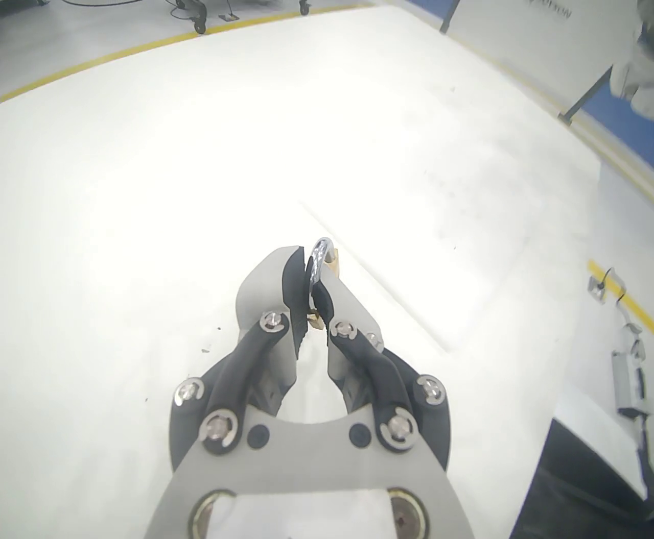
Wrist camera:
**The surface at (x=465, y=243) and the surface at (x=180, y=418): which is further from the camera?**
The surface at (x=465, y=243).

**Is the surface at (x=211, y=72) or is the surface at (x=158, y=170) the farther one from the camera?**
The surface at (x=211, y=72).

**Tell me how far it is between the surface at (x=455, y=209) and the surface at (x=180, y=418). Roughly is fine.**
About 31 cm.

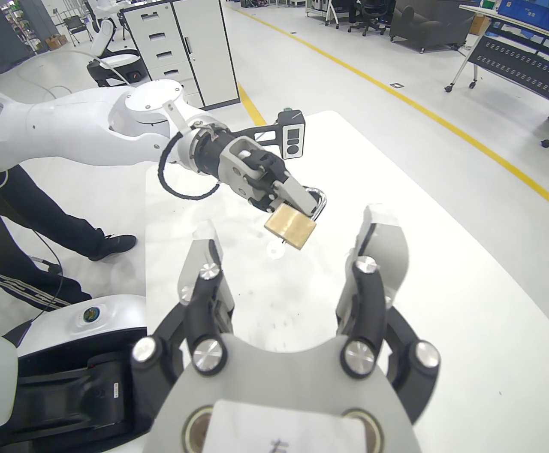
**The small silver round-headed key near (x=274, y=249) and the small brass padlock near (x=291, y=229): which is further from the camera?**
The small silver round-headed key.

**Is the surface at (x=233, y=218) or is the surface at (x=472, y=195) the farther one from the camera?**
The surface at (x=472, y=195).

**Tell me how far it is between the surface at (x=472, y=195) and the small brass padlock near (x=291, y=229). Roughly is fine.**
About 166 cm.

